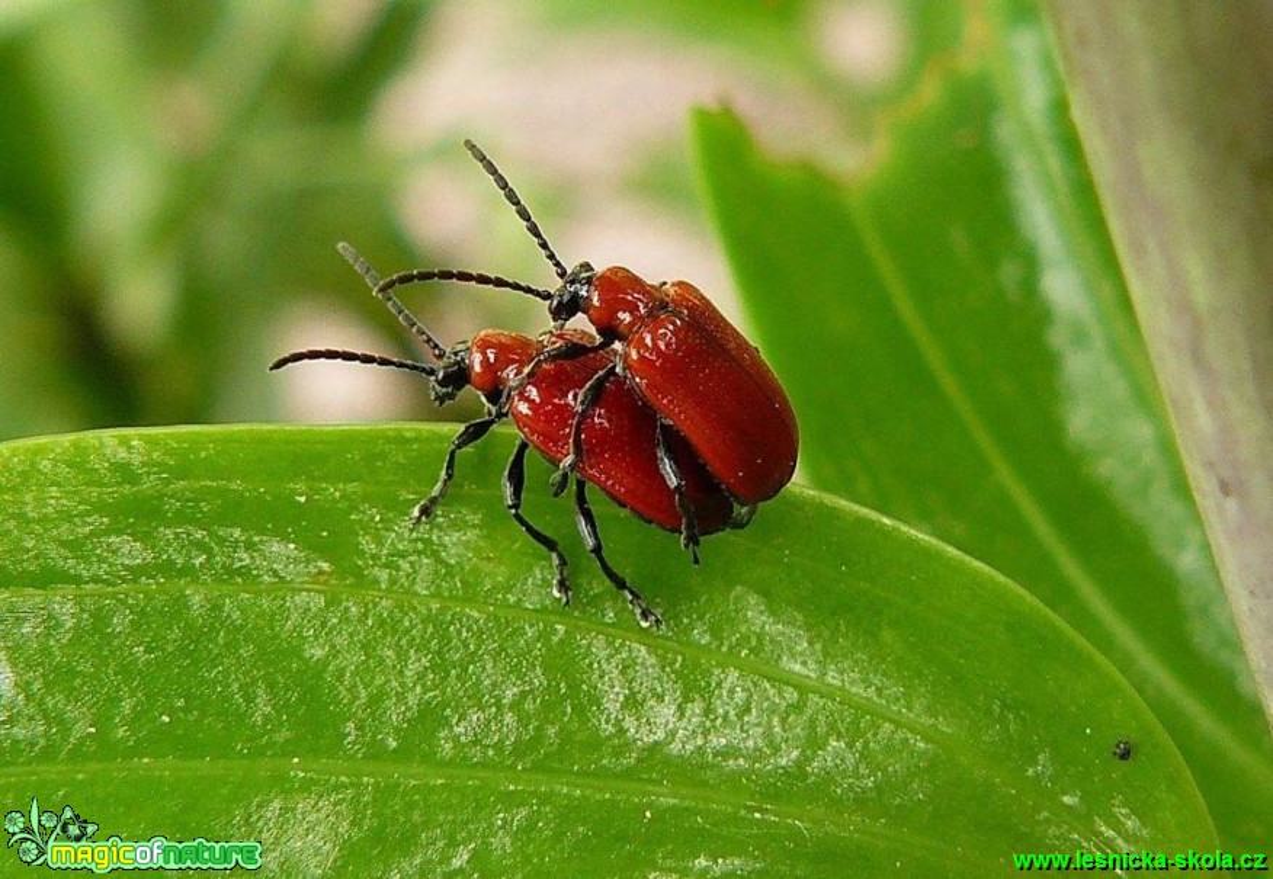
Query: From where this photo was taken, how far away is the mating beetle pair? I need it in mm. Digits only.
Result: 38
Query: dist point (x=1061, y=564) to the mating beetle pair at (x=611, y=398)? I need it in mm. Digits only.
Result: 11
Query: Estimate how far from the lens point (x=541, y=545) is. I need it in mm. Digits only.
Result: 29
Query: camera to point (x=1035, y=329) distance pls
I need it in mm. Digits only.
Result: 34
Query: What's the camera's distance to point (x=895, y=377)? I need it in mm. Digits only.
Result: 33
Query: Please tell me the depth of point (x=1061, y=564) as seen from the camera. I need it in mm. Digits only.
Result: 32
Query: How distant is point (x=895, y=377) from point (x=1035, y=329)? I need it in mm. Digits only.
Result: 3
